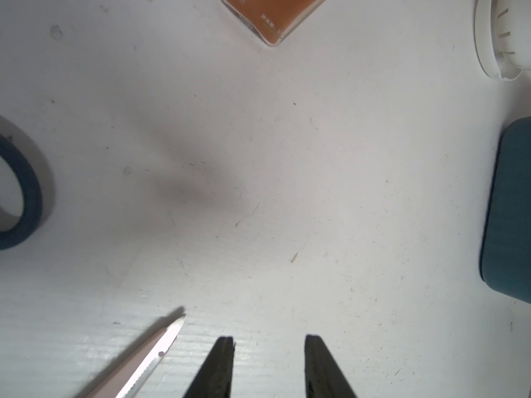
- distance from fingertips to the orange spice bottle: 6 in
